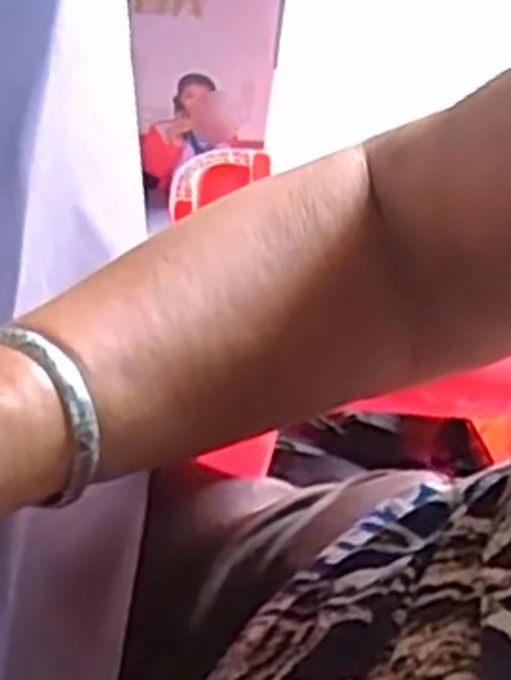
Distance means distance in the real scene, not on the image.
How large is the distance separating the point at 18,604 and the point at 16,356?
0.09 m

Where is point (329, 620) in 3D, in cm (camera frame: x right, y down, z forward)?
(2.1, 7.9, 33.5)

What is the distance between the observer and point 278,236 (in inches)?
13.79

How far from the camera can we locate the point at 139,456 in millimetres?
345

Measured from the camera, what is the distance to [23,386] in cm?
29.6

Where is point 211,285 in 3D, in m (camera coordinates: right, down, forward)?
(-0.014, -0.017, 0.334)

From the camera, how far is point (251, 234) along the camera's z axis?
0.35 meters

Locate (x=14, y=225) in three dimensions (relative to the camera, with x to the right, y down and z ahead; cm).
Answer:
(-9.6, -4.6, 42.5)

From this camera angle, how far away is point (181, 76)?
1.06 metres

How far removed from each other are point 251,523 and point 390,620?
0.457ft

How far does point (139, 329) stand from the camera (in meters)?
0.32

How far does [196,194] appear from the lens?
82.1 centimetres

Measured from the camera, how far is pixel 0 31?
0.50 meters

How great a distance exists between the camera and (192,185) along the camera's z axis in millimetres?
815
